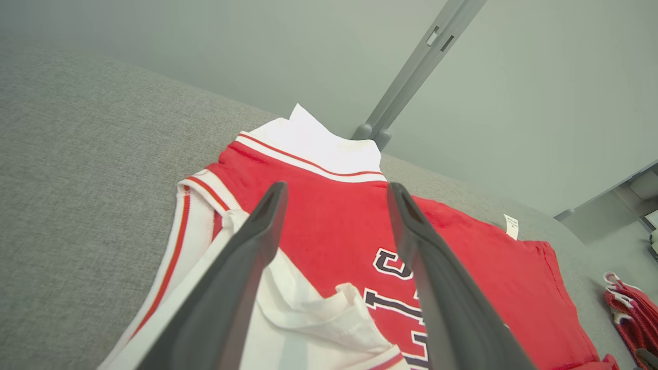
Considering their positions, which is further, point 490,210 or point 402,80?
point 402,80

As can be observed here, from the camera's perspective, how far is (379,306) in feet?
0.576

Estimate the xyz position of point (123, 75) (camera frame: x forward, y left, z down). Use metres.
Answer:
(0.217, 0.184, -0.092)

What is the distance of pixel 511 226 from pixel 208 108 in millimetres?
416

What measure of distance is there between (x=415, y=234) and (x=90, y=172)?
0.190m

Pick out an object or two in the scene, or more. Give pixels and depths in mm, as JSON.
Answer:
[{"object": "slotted grey metal post", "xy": [411, 77], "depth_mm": 555}]

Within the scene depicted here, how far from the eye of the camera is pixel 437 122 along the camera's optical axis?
2.097ft

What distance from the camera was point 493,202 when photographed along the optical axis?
386 mm

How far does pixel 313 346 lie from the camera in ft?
0.467

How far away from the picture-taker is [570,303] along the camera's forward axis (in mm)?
286

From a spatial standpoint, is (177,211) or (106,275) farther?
(177,211)

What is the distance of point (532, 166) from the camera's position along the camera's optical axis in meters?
0.778

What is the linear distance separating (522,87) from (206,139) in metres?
0.686

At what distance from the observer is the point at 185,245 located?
0.147 meters

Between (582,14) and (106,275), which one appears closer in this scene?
(106,275)

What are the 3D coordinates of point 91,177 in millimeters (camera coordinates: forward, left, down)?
(148, 146, 0)

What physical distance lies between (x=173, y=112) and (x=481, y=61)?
0.587 meters

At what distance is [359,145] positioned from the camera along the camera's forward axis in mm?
296
